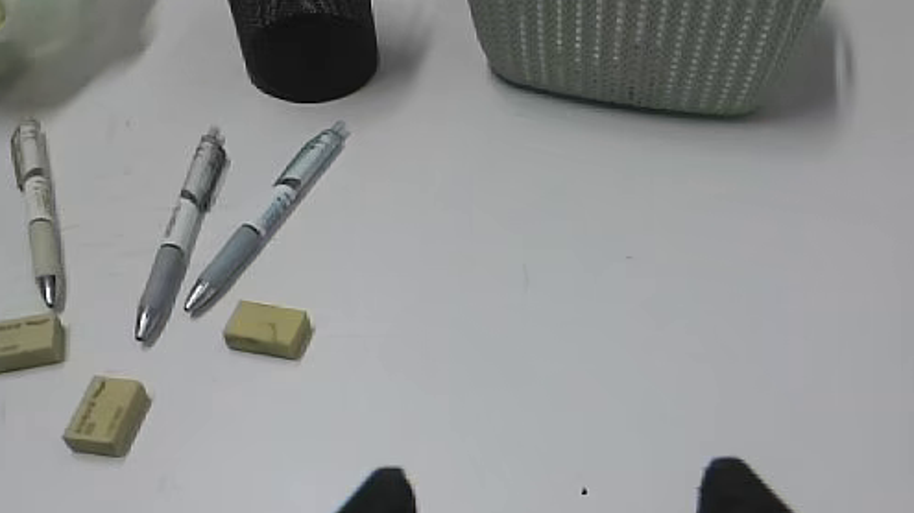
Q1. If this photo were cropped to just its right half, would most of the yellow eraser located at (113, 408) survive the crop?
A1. no

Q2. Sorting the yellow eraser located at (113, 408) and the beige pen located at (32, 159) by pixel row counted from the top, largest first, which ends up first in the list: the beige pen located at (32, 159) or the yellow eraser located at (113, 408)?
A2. the yellow eraser

